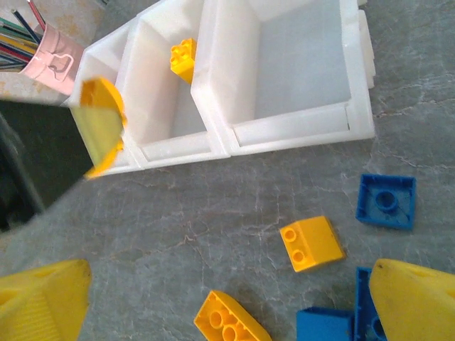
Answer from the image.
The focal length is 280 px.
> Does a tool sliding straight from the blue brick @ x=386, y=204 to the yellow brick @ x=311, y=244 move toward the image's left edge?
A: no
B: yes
B: yes
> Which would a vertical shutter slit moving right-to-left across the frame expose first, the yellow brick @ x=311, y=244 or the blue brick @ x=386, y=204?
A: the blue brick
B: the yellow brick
A: the blue brick
